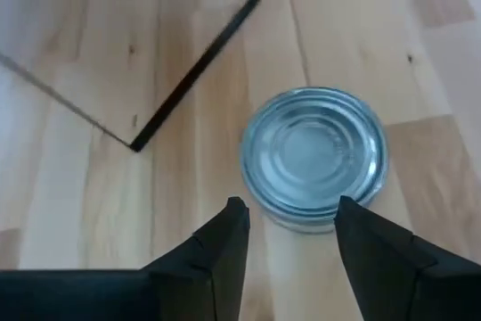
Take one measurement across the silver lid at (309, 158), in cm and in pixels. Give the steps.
Physical size ≈ 8.3 cm
Edge pixels: (255, 197), (374, 113)
Size in pixels = √((374 - 255)² + (197 - 113)²) = 146 px
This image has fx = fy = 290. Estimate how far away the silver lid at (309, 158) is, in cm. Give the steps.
Depth = focal length · physical size / size in pixels = 290 · 8.3 / 146 = 16.5 cm
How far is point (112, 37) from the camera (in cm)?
26.9
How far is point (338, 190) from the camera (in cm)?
15.2
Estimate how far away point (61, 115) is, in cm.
24.4
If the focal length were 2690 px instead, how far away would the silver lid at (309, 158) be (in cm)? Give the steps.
Depth = focal length · physical size / size in pixels = 2690 · 8.3 / 146 = 152.9 cm
